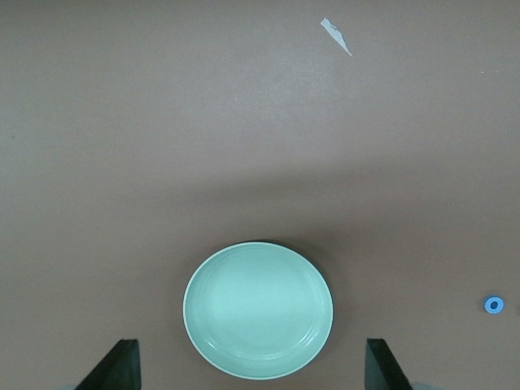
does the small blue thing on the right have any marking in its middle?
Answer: yes, it has a dark spot in its center, like a hole.
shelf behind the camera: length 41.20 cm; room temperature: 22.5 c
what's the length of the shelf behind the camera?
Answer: the shelf behind the camera is 41.20 cm long.
How far ahead of the fingertips is the green plate @ (257, 309), measured along the gripper's pointing direction? (in mm) Return JSON.
Answer: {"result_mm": 355}
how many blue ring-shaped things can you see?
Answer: just one
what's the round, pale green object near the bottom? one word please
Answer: plate
